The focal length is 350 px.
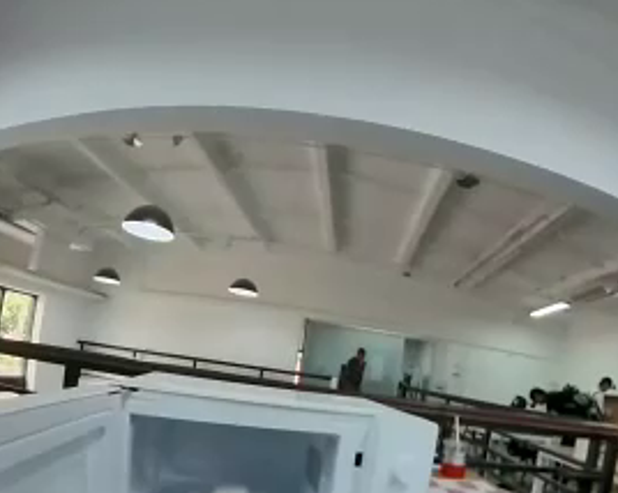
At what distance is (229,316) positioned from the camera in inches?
215.07

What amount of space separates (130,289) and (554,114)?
6.00 m

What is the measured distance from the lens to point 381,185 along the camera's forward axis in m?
4.75

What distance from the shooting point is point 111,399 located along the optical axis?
1.173ft

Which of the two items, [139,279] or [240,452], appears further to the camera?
[139,279]

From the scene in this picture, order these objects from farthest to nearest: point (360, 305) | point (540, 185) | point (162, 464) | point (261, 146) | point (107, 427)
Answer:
point (360, 305) > point (261, 146) > point (540, 185) > point (162, 464) > point (107, 427)

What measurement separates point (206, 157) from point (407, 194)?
2528mm

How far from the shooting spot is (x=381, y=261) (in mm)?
5565

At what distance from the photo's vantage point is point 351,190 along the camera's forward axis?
500.3 cm

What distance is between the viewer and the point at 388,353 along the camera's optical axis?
5.12 metres

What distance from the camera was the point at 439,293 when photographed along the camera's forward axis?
5.39m

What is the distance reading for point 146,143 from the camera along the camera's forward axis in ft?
13.71

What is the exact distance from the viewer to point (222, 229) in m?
5.83

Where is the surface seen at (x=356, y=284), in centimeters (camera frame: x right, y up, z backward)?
(73.0, -57.8, -550.3)

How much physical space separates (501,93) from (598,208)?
31.91 inches

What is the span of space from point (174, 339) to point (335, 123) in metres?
4.76

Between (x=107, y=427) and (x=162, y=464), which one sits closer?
(x=107, y=427)

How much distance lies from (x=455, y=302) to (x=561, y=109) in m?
4.18

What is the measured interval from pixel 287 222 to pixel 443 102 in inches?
168.77

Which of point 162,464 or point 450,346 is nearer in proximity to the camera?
point 162,464

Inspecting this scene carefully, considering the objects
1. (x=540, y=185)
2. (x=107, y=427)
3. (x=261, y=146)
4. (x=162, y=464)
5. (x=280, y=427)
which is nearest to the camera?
(x=107, y=427)

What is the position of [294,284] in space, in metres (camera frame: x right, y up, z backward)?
(-0.241, -0.581, -5.570)

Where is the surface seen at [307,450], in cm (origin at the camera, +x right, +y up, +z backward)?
(-1.6, -38.0, -58.6)
